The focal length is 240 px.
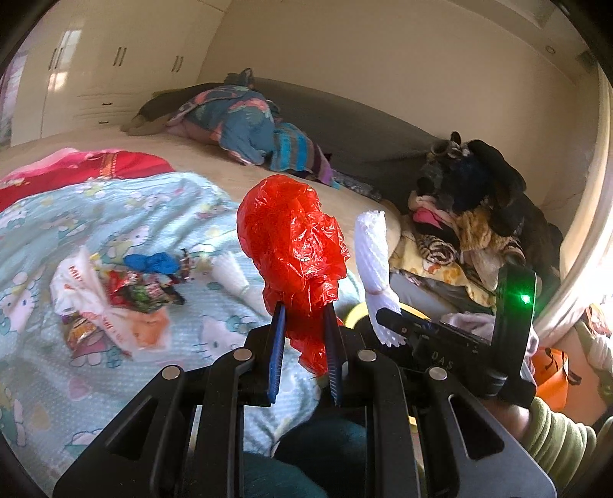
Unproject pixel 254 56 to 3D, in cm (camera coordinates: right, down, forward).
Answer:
(-54.9, -213.5, 186.1)

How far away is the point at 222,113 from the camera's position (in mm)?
1025

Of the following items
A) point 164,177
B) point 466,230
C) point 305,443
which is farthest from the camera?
point 466,230

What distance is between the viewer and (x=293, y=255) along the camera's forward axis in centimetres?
11.3

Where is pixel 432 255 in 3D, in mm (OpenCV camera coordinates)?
(594, 15, 985)

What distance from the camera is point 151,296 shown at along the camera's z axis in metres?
0.248

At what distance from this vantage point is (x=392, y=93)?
1482mm

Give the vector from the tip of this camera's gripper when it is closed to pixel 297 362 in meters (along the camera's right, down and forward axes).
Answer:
(-0.009, 0.108, 0.150)

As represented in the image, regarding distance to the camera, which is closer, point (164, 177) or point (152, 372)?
point (152, 372)

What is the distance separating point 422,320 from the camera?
20.8 centimetres

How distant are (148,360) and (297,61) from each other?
2471 mm

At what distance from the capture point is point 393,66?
4.577 ft

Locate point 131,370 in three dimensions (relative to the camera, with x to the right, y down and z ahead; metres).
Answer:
(-0.183, 0.125, 0.173)

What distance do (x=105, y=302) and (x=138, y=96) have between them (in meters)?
2.898

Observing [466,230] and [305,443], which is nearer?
[305,443]

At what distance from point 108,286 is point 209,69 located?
3194mm

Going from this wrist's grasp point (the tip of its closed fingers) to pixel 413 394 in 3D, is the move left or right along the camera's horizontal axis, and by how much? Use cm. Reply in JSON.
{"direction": "right", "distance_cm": 3.6}

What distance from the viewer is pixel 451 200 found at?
3.026 feet

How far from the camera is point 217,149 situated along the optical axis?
1203mm

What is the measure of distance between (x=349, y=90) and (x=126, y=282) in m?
2.066

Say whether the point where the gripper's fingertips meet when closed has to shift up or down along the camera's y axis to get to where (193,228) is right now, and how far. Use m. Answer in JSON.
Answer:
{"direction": "up", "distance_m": 0.082}

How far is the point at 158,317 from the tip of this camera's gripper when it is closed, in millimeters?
172

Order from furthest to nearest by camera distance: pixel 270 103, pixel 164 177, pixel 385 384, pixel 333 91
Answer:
pixel 333 91 > pixel 270 103 > pixel 164 177 > pixel 385 384

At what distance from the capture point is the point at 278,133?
1191 mm

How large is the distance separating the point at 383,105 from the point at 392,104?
7.9 centimetres

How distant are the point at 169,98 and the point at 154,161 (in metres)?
0.999

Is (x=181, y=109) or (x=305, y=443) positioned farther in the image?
(x=181, y=109)
